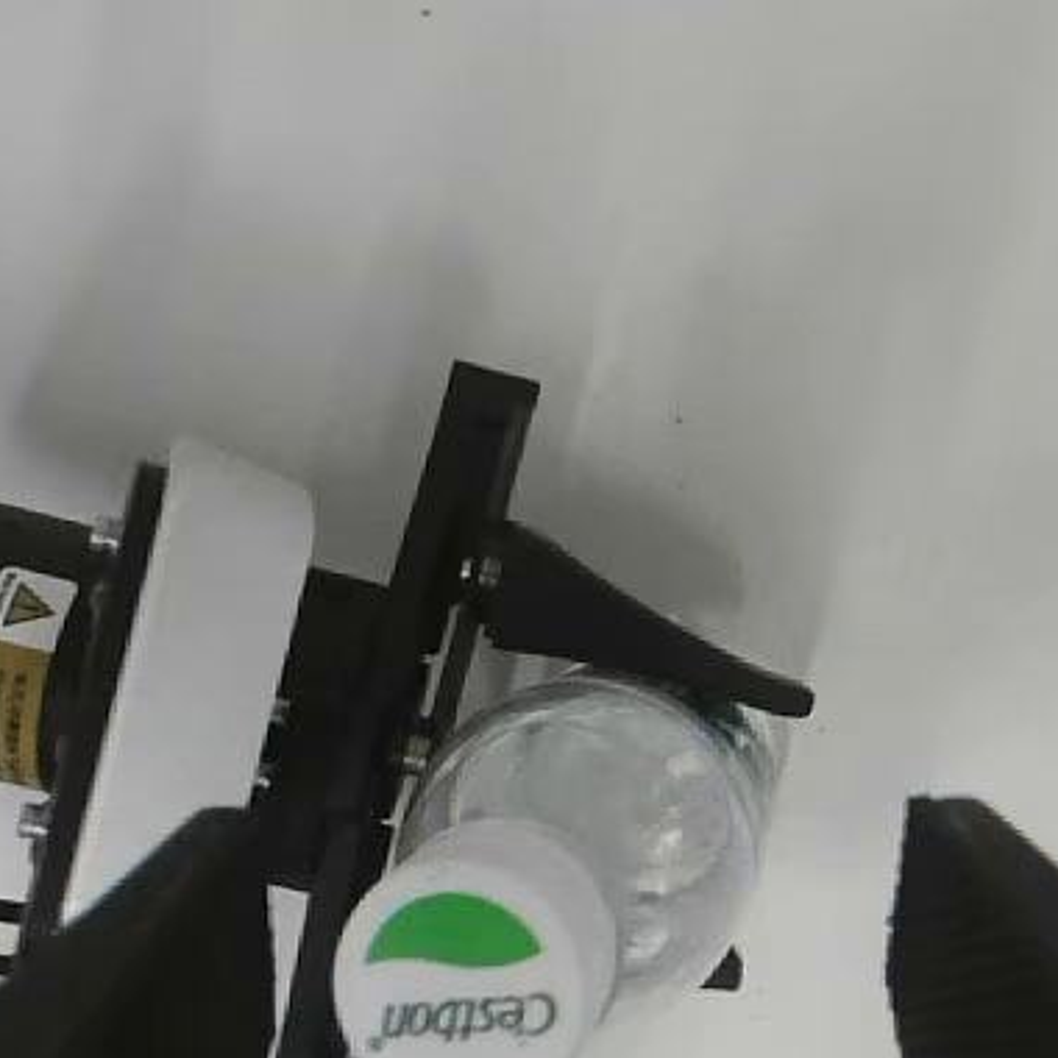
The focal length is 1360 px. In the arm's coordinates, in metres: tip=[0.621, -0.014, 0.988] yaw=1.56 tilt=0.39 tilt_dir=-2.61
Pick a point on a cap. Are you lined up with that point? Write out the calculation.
Cap: at (474, 973)
Going straight down, the gripper lands at: (730, 672)
Error right in the image ≈ -0.017 m
Error up in the image ≈ -0.016 m
Image right, in the arm's axes = (cos(yaw), sin(yaw)) = (cos(1.56), sin(1.56)) = (0.011, 1.000)
Image up, in the arm's axes = (-sin(yaw), cos(yaw)) = (-1.000, 0.011)
Move = error right × image right + error up × image up = -0.017 × (0.011, 1.000) + (-0.016) × (-1.000, 0.011) = (0.016, -0.017) m
Goal = tip + move = (0.621, -0.014) + (0.016, -0.017) = (0.637, -0.031) m
Distance to move = √(0.016² + (-0.017)²) = 0.023 m
Lined up (within 0.02 m)? 0.023 ≥ 0.02, so no
